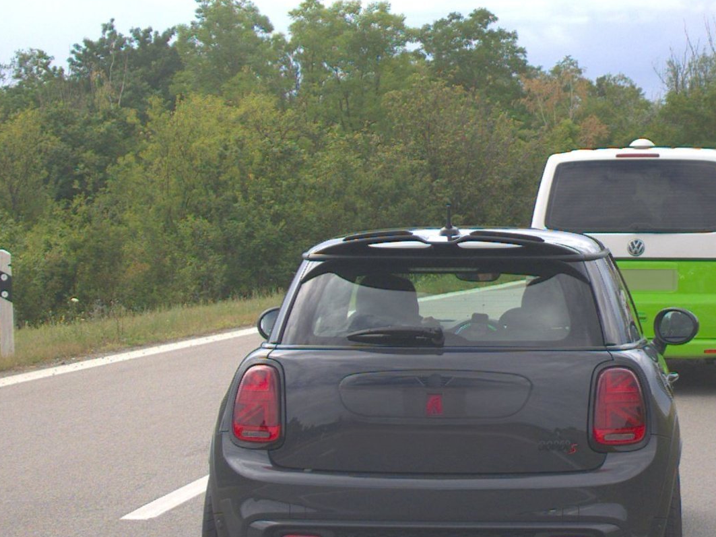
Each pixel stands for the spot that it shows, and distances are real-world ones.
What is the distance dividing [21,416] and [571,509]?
9269 mm

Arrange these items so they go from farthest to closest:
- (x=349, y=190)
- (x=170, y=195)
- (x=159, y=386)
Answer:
1. (x=349, y=190)
2. (x=170, y=195)
3. (x=159, y=386)

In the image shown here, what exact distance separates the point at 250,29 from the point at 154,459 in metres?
49.7

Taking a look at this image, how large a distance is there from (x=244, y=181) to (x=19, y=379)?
2782 cm

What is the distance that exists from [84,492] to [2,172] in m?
45.7

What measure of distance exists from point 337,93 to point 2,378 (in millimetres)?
40527

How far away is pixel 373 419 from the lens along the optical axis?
771 centimetres

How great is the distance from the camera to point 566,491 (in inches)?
309

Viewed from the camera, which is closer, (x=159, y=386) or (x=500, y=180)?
(x=159, y=386)

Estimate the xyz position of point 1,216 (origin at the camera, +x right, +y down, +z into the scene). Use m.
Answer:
(-7.80, -1.13, 50.90)

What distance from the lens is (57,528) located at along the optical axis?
10815mm

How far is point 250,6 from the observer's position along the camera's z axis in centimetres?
6205

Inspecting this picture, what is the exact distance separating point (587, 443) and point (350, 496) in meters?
0.83

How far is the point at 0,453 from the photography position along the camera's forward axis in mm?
14245

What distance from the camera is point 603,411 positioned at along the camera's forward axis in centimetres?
784

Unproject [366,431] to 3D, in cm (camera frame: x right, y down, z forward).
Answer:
(3, 55, 791)

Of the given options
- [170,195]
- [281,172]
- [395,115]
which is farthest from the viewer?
[395,115]

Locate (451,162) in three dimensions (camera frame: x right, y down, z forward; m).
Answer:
(2.11, -2.39, 52.14)

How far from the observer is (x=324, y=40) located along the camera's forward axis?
61.8 metres

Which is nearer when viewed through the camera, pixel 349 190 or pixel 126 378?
pixel 126 378

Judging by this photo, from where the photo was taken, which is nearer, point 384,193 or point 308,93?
point 384,193

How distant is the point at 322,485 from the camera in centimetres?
795

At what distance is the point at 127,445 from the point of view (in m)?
14.7
